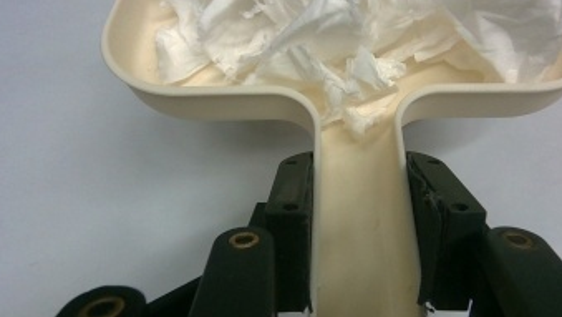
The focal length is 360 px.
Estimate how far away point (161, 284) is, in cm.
16.4
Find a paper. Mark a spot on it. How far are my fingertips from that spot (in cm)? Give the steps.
Where the fingertips would meet: at (355, 195), depth ≈ 11.4 cm
Paper: at (324, 32), depth ≈ 11.8 cm
Ahead = object depth − fingertip depth = 11.8 − 11.4 = 0.4 cm
Right of the fingertips ≈ -1.0 cm
Down from the fingertips ≈ -5.3 cm
Distance = √(ahead² + right² + down²) = √(0.4² + (-1.0)² + (-5.3)²) = 5.4 cm
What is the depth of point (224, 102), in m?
0.10
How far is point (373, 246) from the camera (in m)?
0.09
